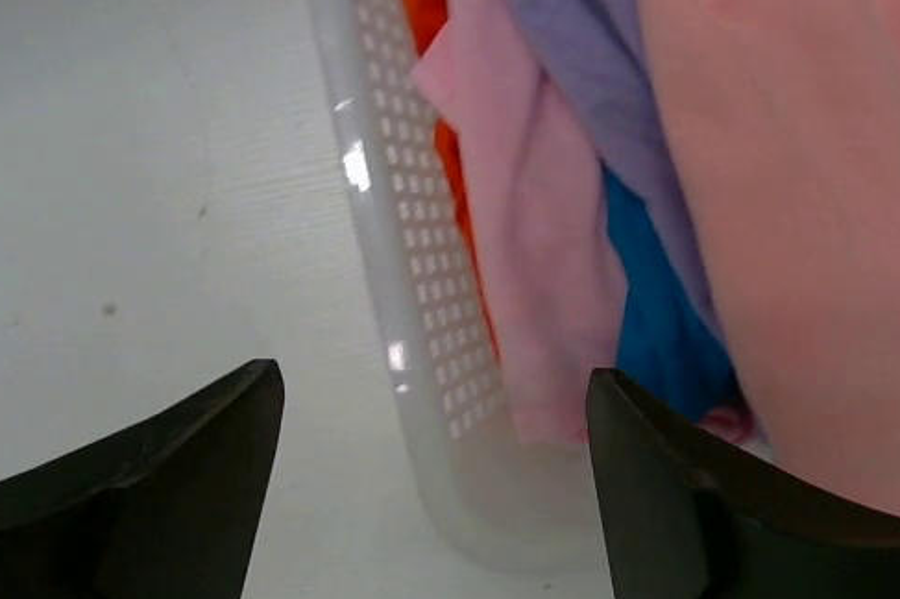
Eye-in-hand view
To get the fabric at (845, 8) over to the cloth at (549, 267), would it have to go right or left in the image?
left

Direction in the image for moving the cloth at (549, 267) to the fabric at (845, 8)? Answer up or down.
up

